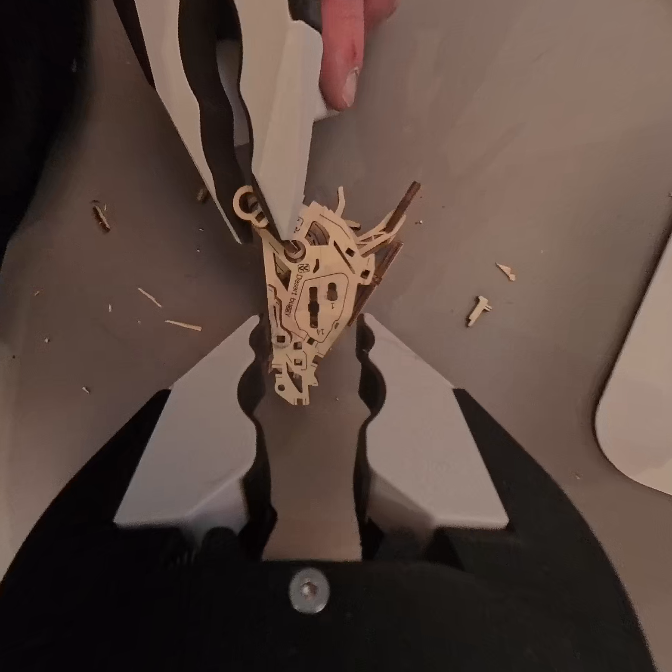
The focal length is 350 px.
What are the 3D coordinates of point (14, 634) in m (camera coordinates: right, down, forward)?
(-0.045, 0.041, 0.043)

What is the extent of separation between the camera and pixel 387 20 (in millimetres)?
203

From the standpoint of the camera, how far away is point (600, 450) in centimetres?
17.9

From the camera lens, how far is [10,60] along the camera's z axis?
200 millimetres

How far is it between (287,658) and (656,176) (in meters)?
0.240

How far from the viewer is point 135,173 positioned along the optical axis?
0.226 metres

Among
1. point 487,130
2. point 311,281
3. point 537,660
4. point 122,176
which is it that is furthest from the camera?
point 122,176

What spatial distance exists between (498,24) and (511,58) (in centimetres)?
2.0

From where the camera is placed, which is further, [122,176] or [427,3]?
[122,176]

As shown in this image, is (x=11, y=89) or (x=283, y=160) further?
(x=11, y=89)

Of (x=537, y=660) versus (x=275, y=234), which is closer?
(x=537, y=660)

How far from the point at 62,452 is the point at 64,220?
0.164 meters

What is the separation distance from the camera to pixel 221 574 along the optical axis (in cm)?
4.8

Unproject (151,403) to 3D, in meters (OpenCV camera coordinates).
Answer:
(-0.047, 0.017, 0.084)

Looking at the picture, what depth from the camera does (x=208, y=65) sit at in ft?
0.425

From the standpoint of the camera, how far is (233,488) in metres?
0.065

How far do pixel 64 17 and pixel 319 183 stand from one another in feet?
0.678

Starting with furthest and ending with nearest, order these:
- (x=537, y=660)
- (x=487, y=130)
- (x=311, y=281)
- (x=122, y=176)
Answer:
(x=122, y=176) > (x=487, y=130) > (x=311, y=281) > (x=537, y=660)

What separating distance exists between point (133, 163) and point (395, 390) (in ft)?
0.783

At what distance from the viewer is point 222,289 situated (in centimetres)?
21.4

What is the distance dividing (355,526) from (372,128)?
0.745 ft

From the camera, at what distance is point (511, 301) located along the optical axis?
188 mm

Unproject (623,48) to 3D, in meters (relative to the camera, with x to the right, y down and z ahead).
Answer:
(0.137, -0.139, 0.184)
